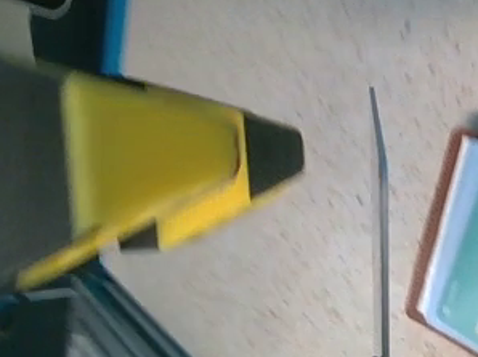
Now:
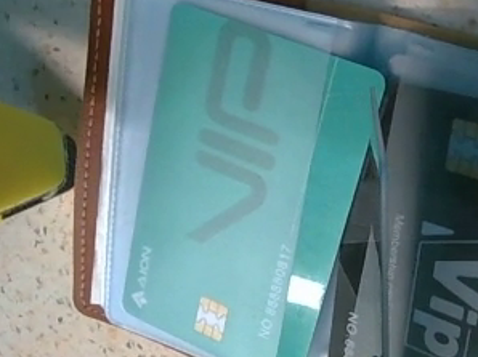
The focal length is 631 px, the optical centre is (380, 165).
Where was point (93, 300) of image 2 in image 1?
[418, 308]
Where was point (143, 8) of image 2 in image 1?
[474, 157]
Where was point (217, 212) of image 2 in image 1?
out of view
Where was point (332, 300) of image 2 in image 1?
out of view
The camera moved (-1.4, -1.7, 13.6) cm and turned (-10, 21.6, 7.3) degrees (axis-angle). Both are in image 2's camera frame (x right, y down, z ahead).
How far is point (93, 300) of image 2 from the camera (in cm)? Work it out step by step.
In image 1: (418, 308)
Lens distortion: small
With the camera's turn undone = (418, 308) rotated by (10, -21.6, -7.3) degrees = (187, 208)
Parallax in x = 187 - 93 = 94 px
Pixels from centre = 187 - 380 = -193 px
Depth = (focal length * move right - pixels from centre * move ahead) / parallax = (631 * (-1.4) - (-193) * 13.6) / 94 = (-883.4 - (-2624.8)) / 94 = 1741.4 / 94 = 18.5 cm
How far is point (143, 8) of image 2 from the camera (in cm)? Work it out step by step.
In image 1: (474, 157)
Lens distortion: small
With the camera's turn undone = (474, 157) rotated by (10, -21.6, -7.3) degrees = (223, 47)
Parallax in x = 223 - 143 = 80 px
Pixels from centre = 223 - 380 = -157 px
Depth = (focal length * move right - pixels from centre * move ahead) / parallax = (631 * (-1.4) - (-157) * 13.6) / 80 = (-883.4 - (-2135.2)) / 80 = 1251.8 / 80 = 15.6 cm
